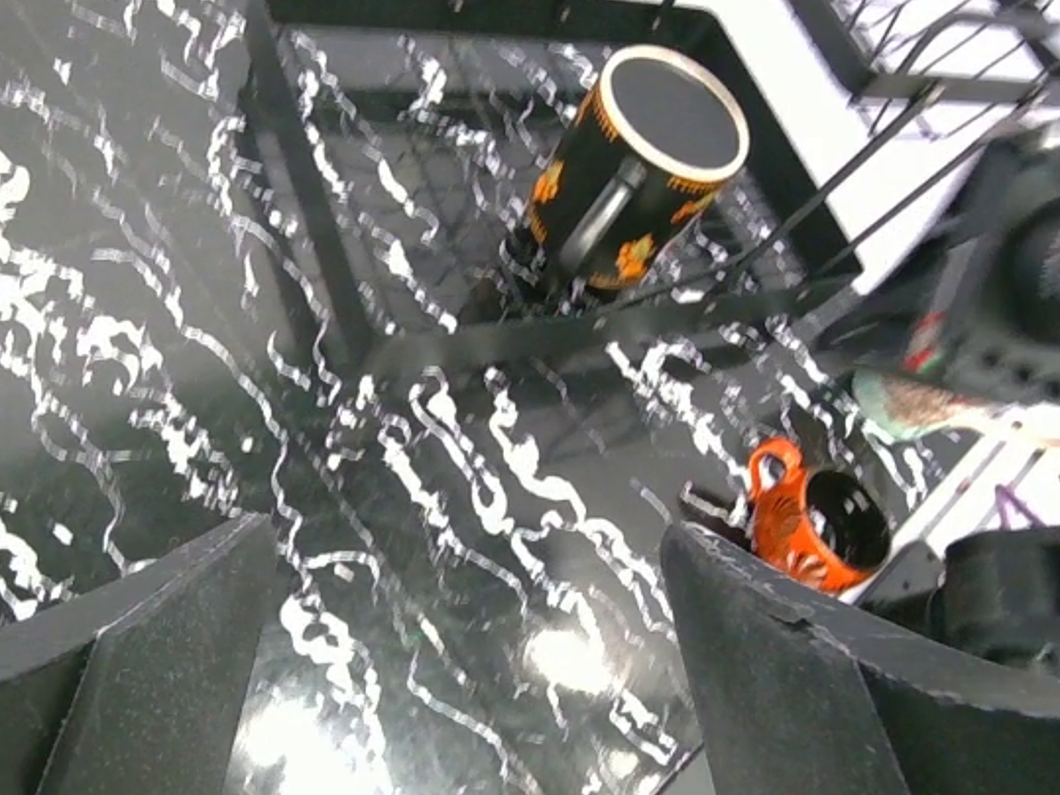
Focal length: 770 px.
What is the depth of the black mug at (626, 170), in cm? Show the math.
Physical size ≈ 9.7 cm
Edges: (565, 133), (697, 215)
Apparent size = √((697 − 565)² + (215 − 133)²) = 155 px
Distance from the camera = focal length × physical size ÷ apparent size = 770 × 9.7 ÷ 155 = 48.2 cm
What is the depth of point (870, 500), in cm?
50.6
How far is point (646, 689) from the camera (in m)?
0.453
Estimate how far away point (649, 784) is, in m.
0.430
